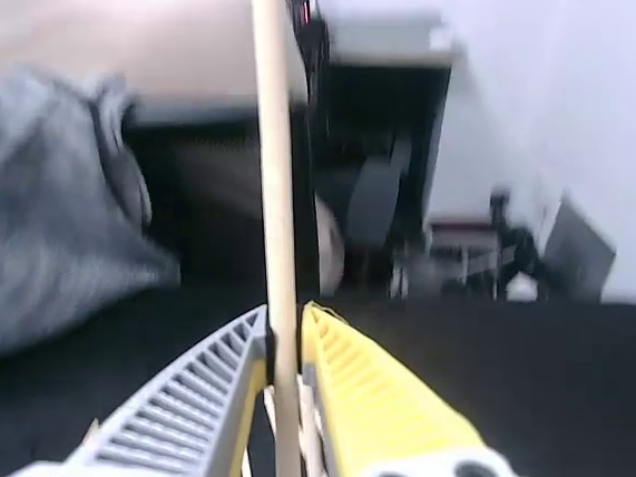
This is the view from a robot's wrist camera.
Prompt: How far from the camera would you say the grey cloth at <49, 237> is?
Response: approximately 45.4 cm

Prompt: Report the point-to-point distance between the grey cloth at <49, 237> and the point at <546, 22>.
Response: approximately 141.7 cm

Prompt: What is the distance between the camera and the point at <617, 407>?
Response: approximately 43.1 cm

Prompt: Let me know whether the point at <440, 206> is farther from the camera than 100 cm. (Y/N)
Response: Y

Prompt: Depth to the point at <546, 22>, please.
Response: approximately 140.4 cm

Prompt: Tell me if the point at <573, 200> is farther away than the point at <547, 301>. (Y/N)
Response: Y

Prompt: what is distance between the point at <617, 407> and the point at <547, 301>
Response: approximately 12.8 cm

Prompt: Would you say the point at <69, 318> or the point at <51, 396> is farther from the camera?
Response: the point at <69, 318>

